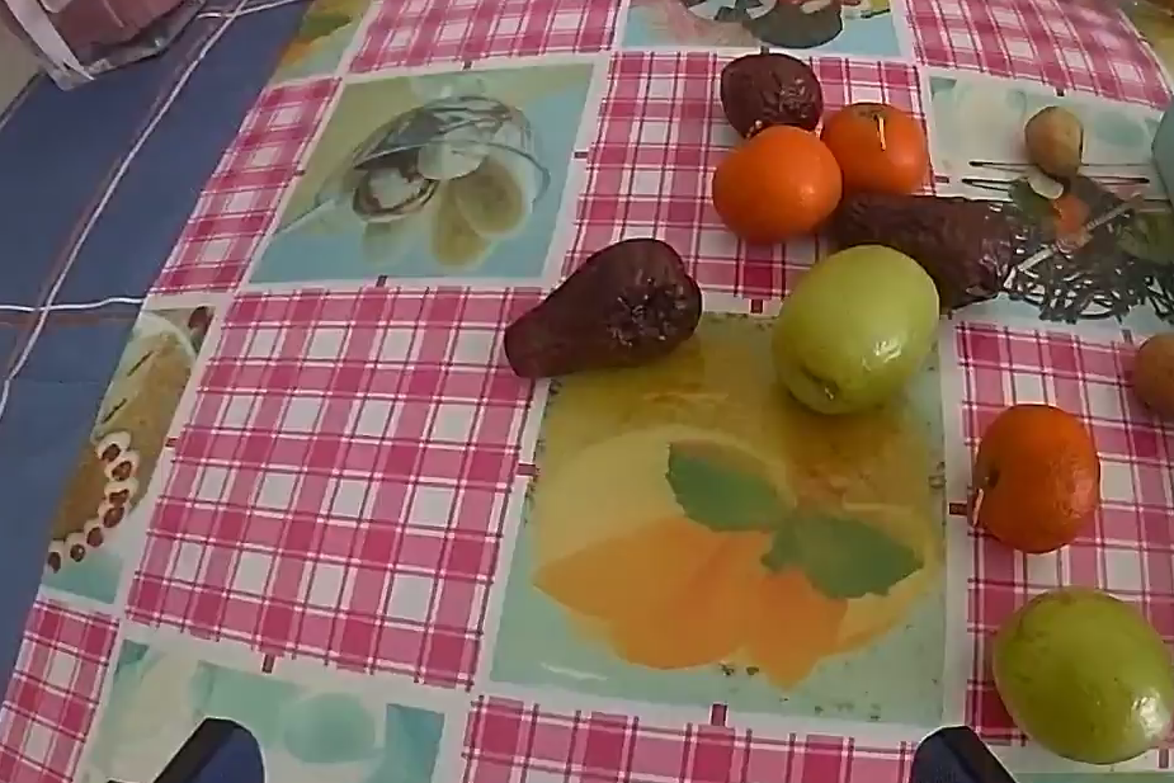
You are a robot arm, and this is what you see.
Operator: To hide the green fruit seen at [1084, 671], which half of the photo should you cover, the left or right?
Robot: right
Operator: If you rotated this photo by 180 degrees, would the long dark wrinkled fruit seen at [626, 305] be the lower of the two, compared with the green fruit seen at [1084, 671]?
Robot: yes
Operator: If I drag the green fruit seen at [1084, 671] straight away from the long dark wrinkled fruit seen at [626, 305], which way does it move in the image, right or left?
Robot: right
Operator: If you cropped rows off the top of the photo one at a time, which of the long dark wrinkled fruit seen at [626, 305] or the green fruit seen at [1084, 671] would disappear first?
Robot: the long dark wrinkled fruit
